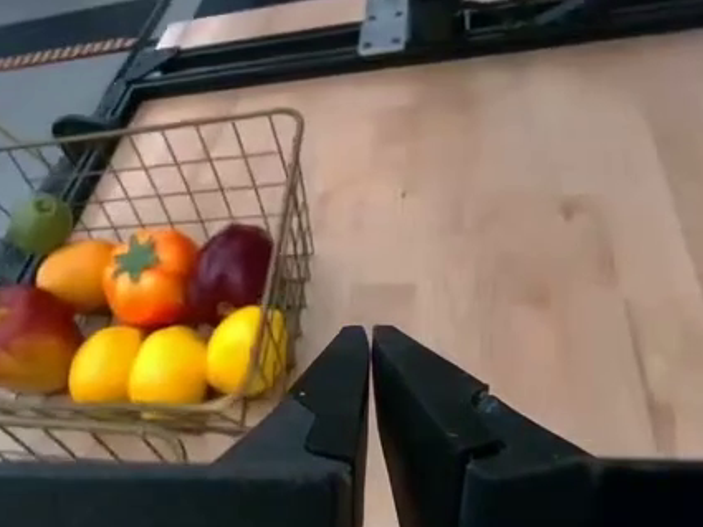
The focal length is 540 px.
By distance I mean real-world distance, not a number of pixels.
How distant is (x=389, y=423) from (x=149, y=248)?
1.137 ft

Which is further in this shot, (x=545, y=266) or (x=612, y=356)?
(x=545, y=266)

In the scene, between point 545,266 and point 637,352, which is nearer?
point 637,352

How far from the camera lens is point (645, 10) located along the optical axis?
21.00 inches

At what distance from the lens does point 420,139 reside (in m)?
0.504

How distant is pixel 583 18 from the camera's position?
53.0 centimetres

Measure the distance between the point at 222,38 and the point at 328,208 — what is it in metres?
0.370

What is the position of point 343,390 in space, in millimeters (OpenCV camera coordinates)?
(-1, 18, 77)

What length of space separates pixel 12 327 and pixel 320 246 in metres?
0.236

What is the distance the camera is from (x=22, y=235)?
429 mm

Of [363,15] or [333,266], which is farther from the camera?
[363,15]

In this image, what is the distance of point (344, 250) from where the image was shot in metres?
0.442

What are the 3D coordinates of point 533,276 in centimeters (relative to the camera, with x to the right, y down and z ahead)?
(13.0, 0.9, 39.3)

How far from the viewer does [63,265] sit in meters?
0.416

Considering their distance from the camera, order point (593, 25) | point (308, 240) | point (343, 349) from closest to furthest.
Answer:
1. point (343, 349)
2. point (308, 240)
3. point (593, 25)

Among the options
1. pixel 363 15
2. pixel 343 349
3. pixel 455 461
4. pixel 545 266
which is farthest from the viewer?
pixel 363 15

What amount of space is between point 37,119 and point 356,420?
2659 mm

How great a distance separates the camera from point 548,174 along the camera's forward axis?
1.473 ft

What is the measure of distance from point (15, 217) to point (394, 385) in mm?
450

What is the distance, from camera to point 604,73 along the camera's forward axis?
0.510 metres

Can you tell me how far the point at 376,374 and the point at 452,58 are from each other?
1.750 ft

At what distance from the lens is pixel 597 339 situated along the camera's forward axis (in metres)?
0.356

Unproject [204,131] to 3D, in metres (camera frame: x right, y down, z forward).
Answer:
(-0.164, -0.147, 0.584)
